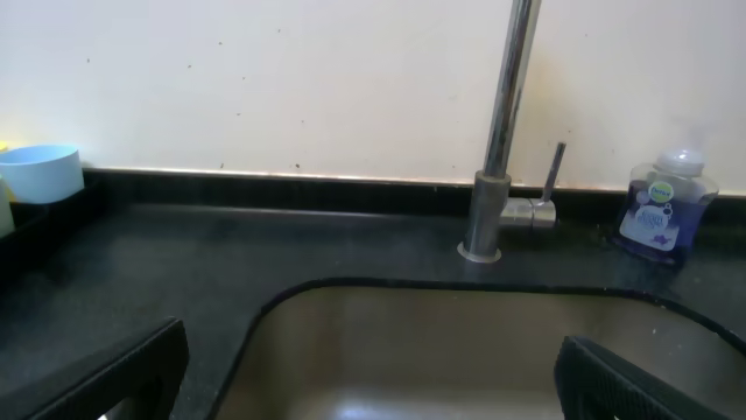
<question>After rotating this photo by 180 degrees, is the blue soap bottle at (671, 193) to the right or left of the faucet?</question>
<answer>left</answer>
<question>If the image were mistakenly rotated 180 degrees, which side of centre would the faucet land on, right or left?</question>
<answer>left</answer>
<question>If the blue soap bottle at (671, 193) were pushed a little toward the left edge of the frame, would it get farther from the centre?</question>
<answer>no</answer>
